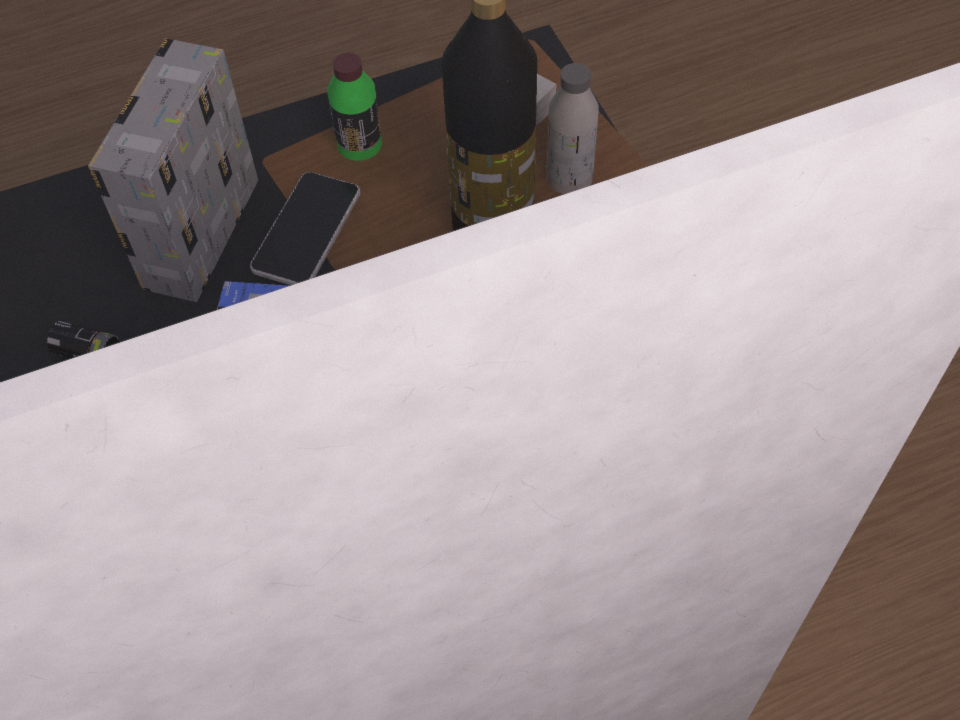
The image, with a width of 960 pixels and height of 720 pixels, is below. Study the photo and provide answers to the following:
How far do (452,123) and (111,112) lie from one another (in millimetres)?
1692

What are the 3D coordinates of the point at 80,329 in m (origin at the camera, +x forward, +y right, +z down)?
(1.208, -0.398, -0.030)

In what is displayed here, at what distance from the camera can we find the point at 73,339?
3.940 feet

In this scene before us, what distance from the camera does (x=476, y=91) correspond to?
3.567 feet

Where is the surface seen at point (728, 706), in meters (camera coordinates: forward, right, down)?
(1.582, 0.324, 0.452)

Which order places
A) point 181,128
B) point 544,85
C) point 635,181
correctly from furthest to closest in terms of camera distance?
point 544,85 > point 181,128 > point 635,181

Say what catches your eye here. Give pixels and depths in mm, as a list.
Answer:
- phone [305,229]: 1297 mm
- box [177,169]: 1147 mm

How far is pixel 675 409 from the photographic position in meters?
0.790

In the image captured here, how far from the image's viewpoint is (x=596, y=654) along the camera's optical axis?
3.814 ft

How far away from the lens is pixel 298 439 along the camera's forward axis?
2.093 feet

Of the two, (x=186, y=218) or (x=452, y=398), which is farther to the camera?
(x=186, y=218)

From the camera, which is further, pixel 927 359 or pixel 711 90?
pixel 711 90

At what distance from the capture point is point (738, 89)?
261.2 cm

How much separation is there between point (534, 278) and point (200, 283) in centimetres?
72.9

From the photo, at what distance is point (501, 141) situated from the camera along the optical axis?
3.738 feet

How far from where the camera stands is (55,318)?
1.254 metres

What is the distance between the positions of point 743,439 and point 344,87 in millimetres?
625

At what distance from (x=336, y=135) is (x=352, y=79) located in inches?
3.50
